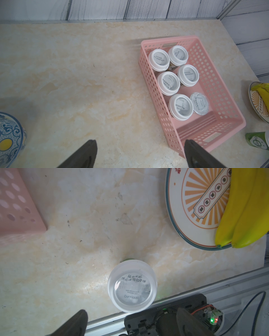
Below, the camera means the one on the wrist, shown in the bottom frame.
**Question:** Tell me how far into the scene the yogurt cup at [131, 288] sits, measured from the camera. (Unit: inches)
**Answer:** The yogurt cup at [131, 288] sits about 5 in away.

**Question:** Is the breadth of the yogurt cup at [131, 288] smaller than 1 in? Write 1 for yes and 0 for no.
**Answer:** 0

